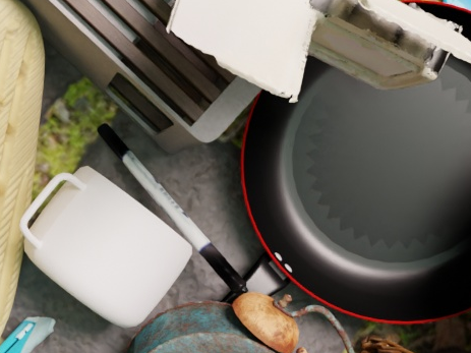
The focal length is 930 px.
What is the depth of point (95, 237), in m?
0.552
